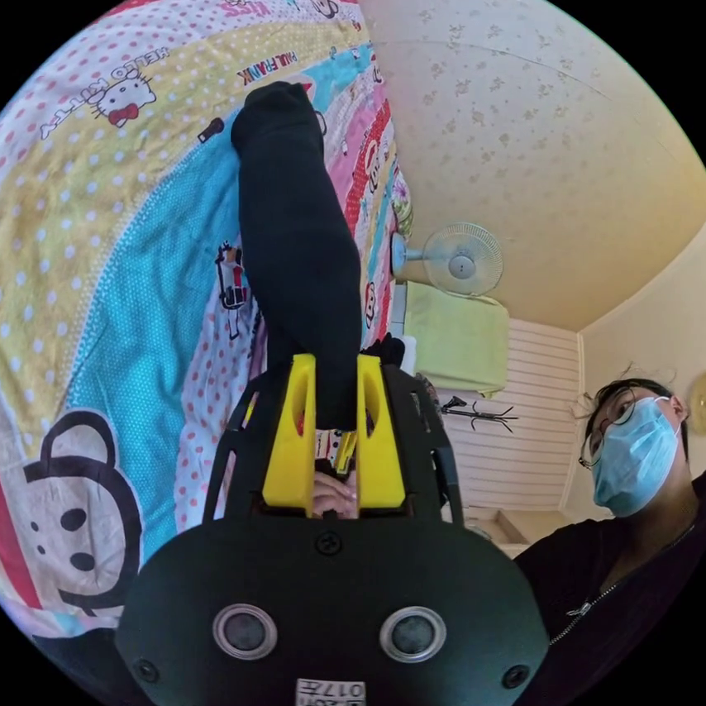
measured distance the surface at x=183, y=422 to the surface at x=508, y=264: 2283 millimeters
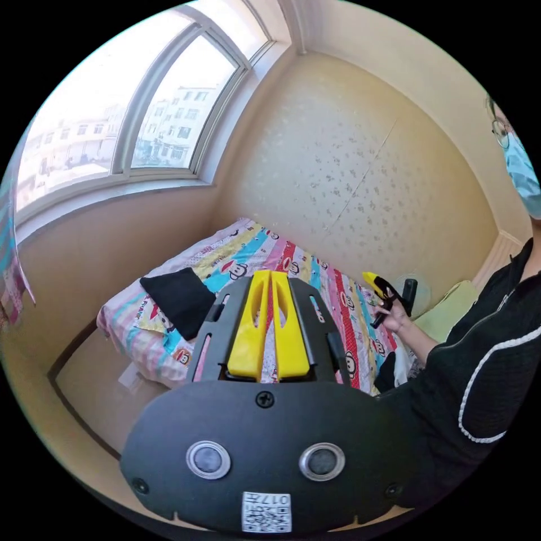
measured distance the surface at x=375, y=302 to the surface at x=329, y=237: 959 millimeters
